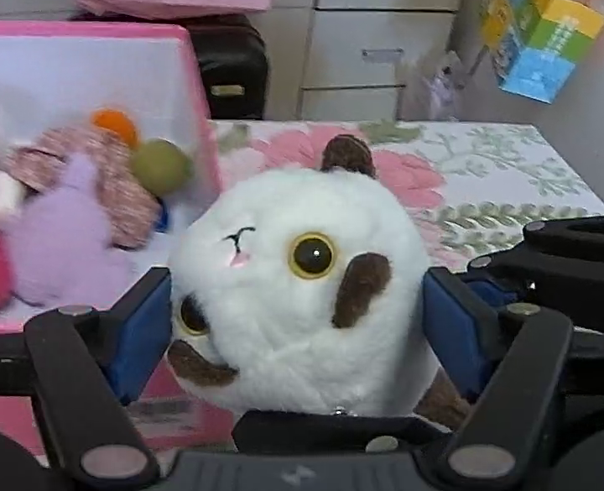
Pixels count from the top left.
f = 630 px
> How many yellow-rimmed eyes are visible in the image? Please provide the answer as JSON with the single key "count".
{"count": 2}
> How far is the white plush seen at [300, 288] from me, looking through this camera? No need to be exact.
It's about 13 cm away.
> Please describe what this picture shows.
A gripper with black and blue fingers holds a round white and brown plush toy above a floral-patterned surface, beside a pink-edged container holding other soft items.
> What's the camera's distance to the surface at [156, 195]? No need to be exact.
That's 42 cm.
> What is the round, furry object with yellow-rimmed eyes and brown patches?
A plush toy animal
